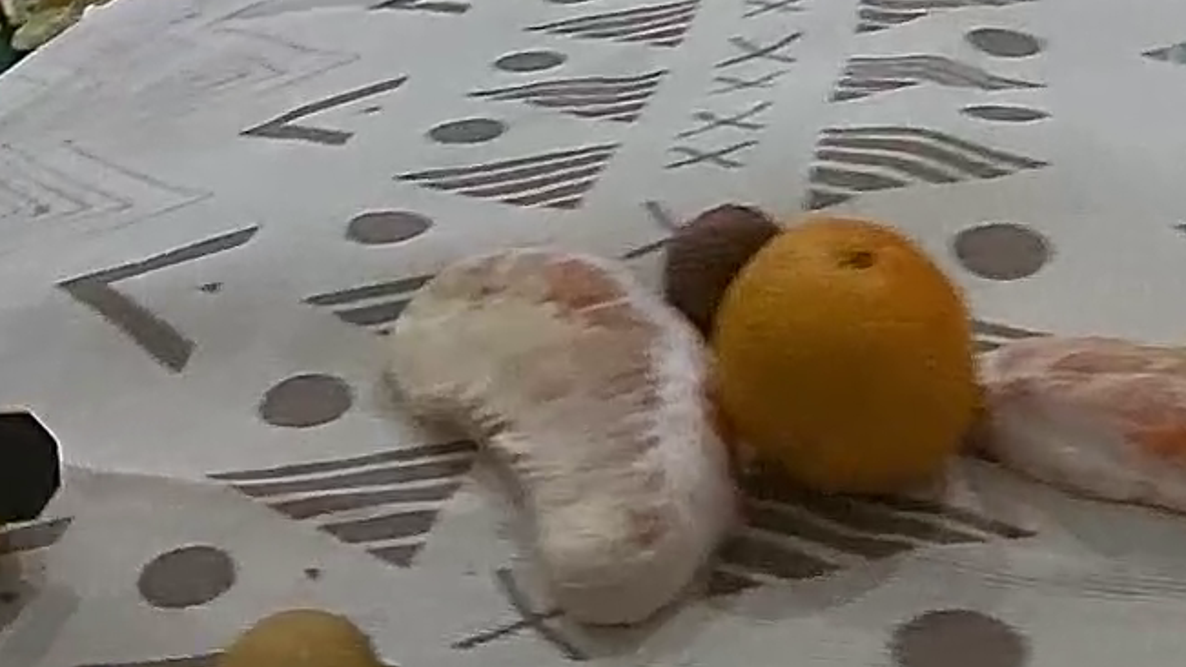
the tiny orange fruit at <838, 338> real width:
0.039 m
the tiny orange fruit at <838, 338> observed depth:
0.192 m
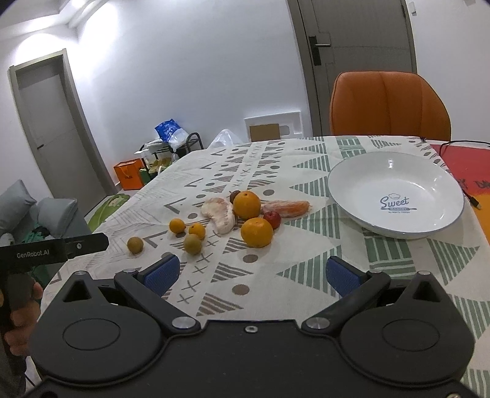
the orange at <256, 231> real width:
0.039 m
the white plate observed depth:
0.296 m
